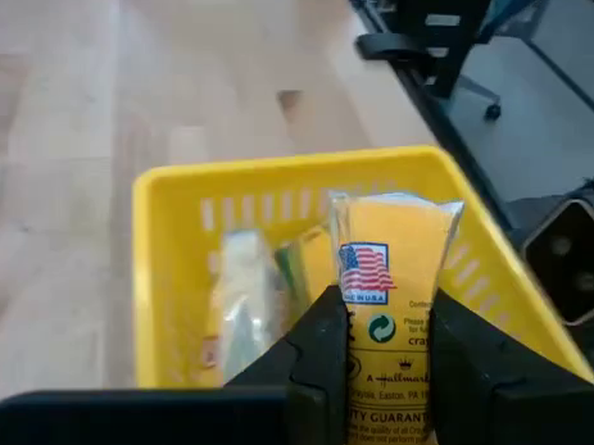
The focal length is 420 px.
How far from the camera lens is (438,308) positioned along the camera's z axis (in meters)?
0.086

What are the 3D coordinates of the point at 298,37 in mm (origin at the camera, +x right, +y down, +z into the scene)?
(2, -140, 317)

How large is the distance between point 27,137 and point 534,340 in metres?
0.245

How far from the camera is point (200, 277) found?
0.157 meters

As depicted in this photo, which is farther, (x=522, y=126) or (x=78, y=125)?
(x=522, y=126)

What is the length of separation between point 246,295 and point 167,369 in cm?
2.7

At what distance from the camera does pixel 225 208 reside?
0.147 m

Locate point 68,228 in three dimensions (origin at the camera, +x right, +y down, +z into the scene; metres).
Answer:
(-0.099, 0.003, 0.192)

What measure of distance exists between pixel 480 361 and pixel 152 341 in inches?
2.91

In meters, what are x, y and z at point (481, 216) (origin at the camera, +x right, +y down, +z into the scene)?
(0.064, -0.002, 0.138)

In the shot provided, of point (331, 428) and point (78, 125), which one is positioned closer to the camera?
point (331, 428)

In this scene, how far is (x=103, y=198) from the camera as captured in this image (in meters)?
0.203

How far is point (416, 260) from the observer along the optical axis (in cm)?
8.9

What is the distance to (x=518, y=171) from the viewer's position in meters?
1.527

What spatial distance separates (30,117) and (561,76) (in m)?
2.459

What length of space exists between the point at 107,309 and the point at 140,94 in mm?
140

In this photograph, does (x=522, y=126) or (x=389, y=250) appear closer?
(x=389, y=250)

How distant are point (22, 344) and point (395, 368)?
5.59 inches

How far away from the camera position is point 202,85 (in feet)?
0.874

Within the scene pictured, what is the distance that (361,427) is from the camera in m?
0.081

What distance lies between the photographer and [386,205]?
0.313 feet

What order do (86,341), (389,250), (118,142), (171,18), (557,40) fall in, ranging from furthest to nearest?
(557,40), (171,18), (118,142), (86,341), (389,250)

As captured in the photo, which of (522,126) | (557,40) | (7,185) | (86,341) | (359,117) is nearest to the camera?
(86,341)
